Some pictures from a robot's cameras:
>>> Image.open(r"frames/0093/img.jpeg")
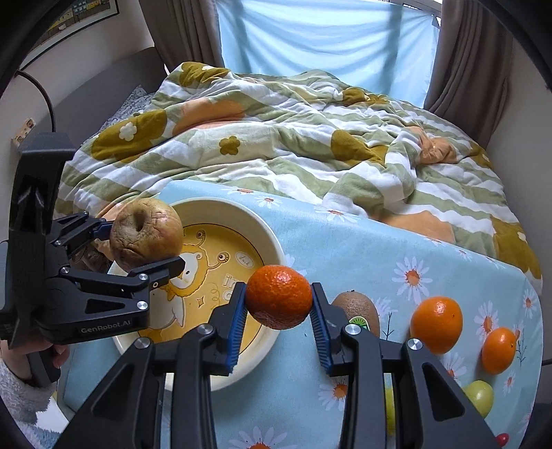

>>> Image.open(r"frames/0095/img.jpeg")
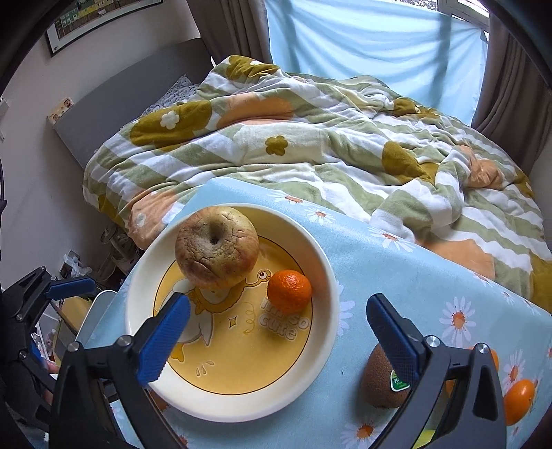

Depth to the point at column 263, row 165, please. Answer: 0.572 metres
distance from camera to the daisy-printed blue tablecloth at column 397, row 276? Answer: 0.182 metres
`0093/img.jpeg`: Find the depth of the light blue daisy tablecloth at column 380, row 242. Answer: 0.224 metres
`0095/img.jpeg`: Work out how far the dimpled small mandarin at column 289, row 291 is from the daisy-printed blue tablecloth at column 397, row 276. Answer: 0.112 metres
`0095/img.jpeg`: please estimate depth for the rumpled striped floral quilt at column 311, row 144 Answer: 0.540 metres
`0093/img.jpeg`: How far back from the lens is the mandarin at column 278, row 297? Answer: 0.097 metres
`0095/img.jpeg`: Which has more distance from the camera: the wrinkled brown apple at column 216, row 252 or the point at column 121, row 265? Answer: the point at column 121, row 265
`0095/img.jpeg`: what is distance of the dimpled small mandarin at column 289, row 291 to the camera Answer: 0.156 metres
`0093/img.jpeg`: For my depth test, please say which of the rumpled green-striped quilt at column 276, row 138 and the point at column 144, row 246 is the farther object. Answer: the rumpled green-striped quilt at column 276, row 138
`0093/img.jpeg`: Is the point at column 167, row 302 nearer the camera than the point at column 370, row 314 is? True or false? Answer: false
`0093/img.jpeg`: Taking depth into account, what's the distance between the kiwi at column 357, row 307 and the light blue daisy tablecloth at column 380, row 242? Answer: 0.099 metres
